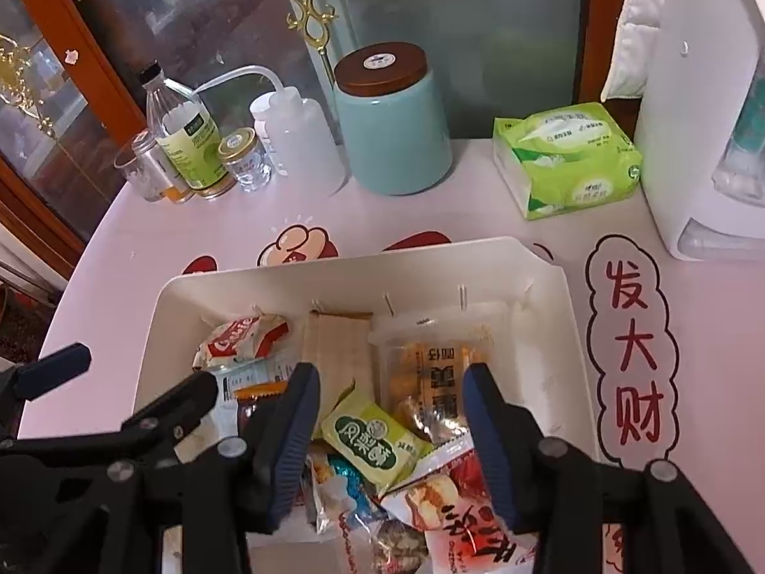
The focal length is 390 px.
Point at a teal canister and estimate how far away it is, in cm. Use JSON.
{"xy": [390, 109], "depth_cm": 32.2}
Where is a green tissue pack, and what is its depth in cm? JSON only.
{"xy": [567, 158], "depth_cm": 31.7}
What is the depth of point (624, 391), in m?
0.26
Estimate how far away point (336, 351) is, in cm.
29.4
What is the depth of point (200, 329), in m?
0.33
